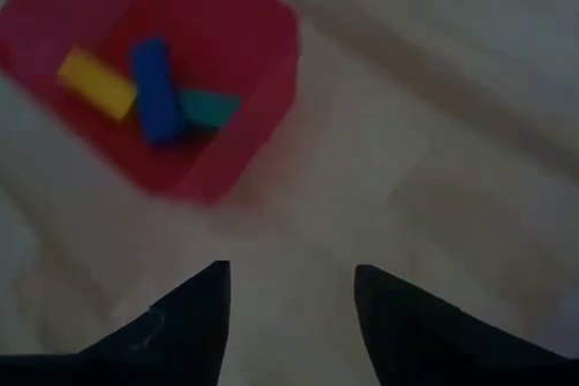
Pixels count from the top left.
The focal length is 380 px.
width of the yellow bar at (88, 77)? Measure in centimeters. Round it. about 3 centimeters
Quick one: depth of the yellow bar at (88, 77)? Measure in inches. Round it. about 11 inches
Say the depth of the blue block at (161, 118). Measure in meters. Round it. about 0.25 meters
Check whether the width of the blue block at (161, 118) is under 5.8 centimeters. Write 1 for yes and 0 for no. 1
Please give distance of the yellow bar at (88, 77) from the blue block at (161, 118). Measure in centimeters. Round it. about 8 centimeters
